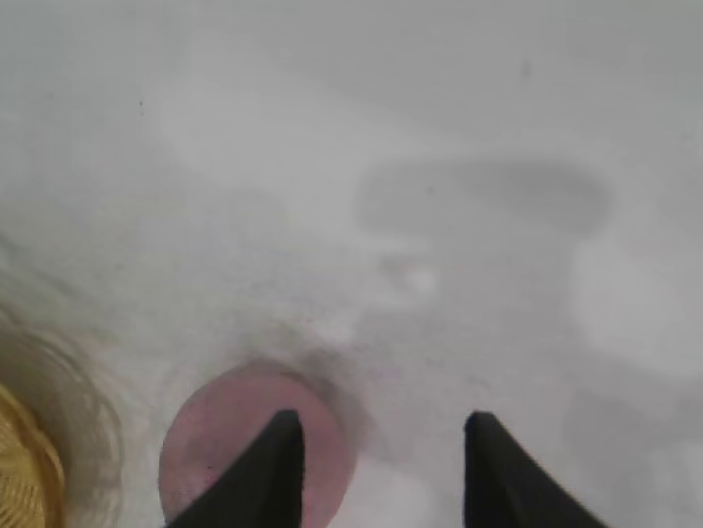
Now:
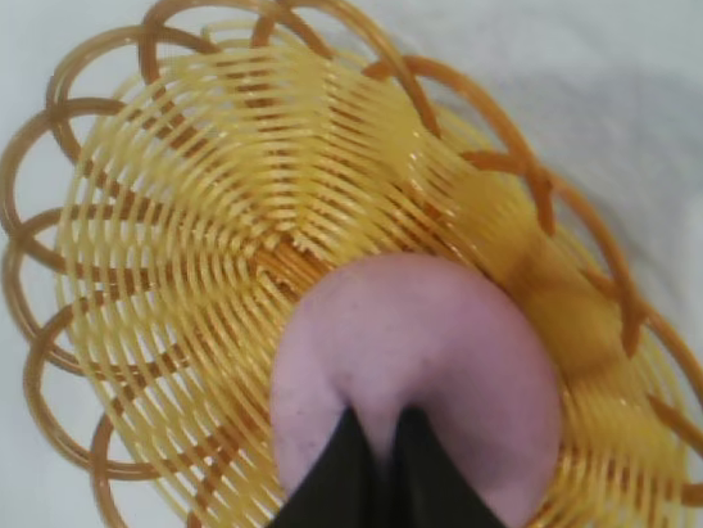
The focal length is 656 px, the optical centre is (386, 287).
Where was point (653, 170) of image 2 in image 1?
[24, 304]
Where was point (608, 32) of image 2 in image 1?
out of view
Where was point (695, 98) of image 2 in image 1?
[27, 260]
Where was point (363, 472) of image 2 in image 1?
on the gripper
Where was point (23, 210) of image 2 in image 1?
out of view
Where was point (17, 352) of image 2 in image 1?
out of view
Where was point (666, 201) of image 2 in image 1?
[36, 318]
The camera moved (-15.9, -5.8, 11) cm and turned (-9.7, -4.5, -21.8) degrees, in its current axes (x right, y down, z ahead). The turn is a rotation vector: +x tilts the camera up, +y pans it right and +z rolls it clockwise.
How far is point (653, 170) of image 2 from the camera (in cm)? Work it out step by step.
Same point in image 1: (24, 304)
Lens distortion: small
With the camera's turn undone = (24, 304) rotated by (9.7, 4.5, 21.8) degrees = (119, 71)
Disparity in x = 119 − 653 = -534 px
Pixels from centre = 119 − 386 = -267 px
Depth = (focal length × move right − pixels from centre × move ahead) / disparity = (656 × (-15.9) − (-267) × 11) / (-534) = (-10430.4 − (-2937)) / (-534) = -7493.4 / (-534) = 14.0 cm
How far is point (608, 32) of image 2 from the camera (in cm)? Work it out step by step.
Same point in image 1: out of view, so can't triangulate
Depth ≈ 14.2 cm
